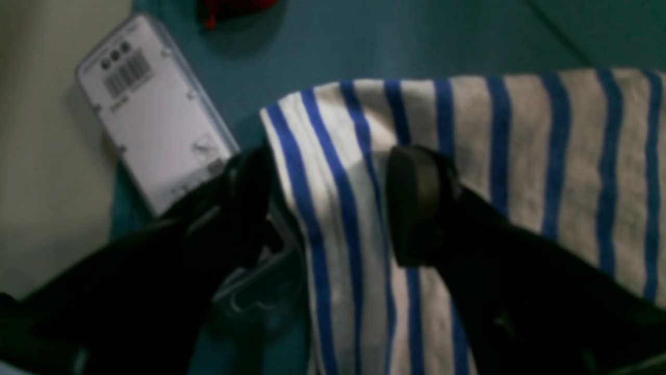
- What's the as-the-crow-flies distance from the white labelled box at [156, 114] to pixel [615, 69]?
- 7.4 inches.
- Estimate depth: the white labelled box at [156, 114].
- 5.0 inches.
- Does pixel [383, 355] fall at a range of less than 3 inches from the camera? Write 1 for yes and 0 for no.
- 0
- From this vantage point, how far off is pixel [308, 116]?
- 4.6 inches.
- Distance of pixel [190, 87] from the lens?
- 4.9 inches.
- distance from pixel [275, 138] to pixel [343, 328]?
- 3.5 inches.
